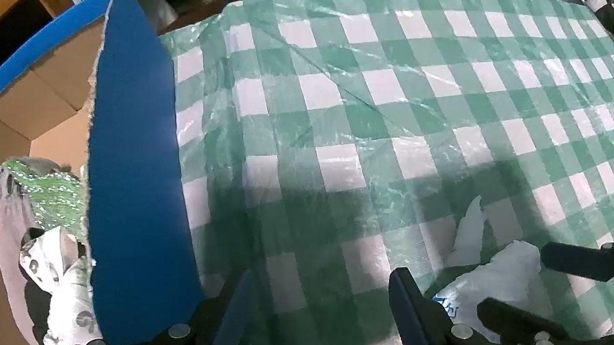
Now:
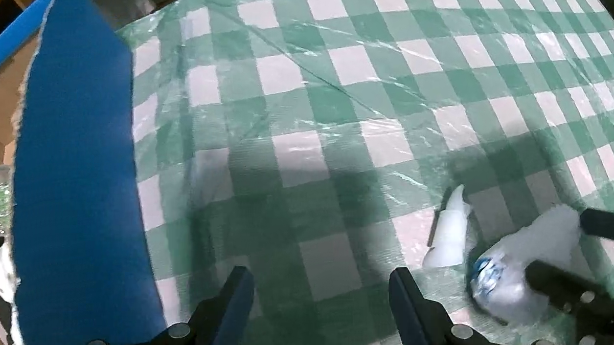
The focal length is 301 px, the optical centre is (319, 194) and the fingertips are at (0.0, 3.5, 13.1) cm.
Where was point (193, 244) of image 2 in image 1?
[244, 241]
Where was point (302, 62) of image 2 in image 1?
[340, 82]
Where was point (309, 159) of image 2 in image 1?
[348, 169]
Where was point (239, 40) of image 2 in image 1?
[281, 57]
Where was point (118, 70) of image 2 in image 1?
[163, 75]
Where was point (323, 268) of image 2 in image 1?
[360, 266]
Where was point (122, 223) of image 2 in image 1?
[170, 220]
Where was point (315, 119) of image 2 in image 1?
[352, 134]
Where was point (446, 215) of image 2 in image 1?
[465, 222]
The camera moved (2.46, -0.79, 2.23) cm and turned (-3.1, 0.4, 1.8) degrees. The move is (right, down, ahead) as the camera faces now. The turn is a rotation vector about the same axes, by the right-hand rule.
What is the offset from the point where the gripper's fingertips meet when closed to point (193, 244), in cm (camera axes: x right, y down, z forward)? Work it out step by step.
In image 1: (244, 241)
Lens distortion: too large to triangulate
Depth by eye ~ 16.7 cm
Right of the camera ~ -7.5 cm
Down from the camera ~ 3.0 cm
From the fingertips = (right, down, depth) - fingertips = (-7.5, 3.0, 16.7) - (0.0, 3.5, 13.1) = (-7.5, -0.5, 3.6) cm
Between the fingers? no
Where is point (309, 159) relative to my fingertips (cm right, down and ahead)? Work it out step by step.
In image 1: (348, 169)
Lens distortion: small
Corrected for the turn = (348, 169) rotated by (3.1, -0.4, -1.8) degrees = (345, 152)
Shift in x = 345 - 309 = 36 px
Pixels from centre = 345 - 319 = 26 px
Depth = (focal length * move right - pixels from centre * move ahead) / shift = (301 * 2.46 - 26 * 2.23) / 36 = (740.46 - 57.98) / 36 = 682.48 / 36 = 19.0 cm
Right of the camera = (x - centre x) * depth / focal length = (309 - 319) * 19.0 / 301 = -0.6 cm
Down from the camera = (y - centre y) * depth / focal length = (159 - 194) * 19.0 / 301 = -2.2 cm
From the fingertips = (right, down, depth) - fingertips = (-0.6, -2.2, 19.0) - (0.0, 3.5, 13.1) = (-0.6, -5.7, 5.9) cm
Between the fingers? no
